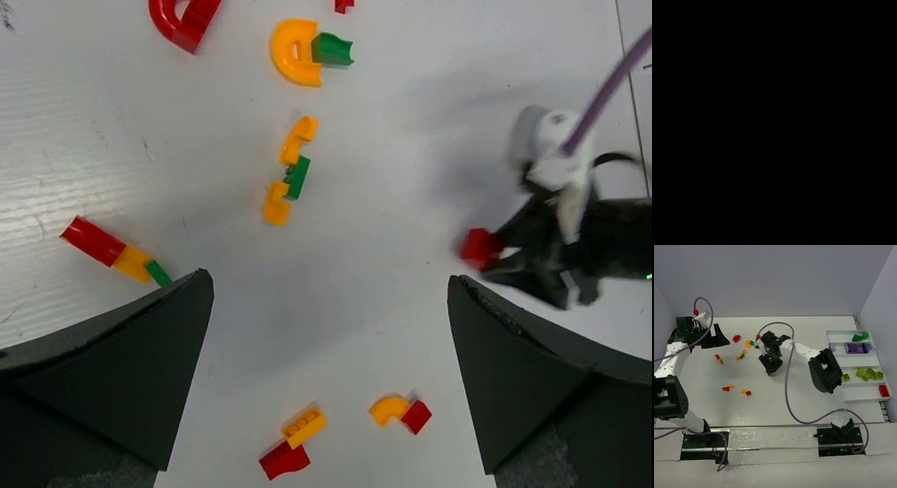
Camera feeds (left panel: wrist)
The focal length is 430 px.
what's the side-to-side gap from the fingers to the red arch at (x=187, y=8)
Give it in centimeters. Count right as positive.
-9.8
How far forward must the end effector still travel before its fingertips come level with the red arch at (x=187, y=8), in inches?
7.8
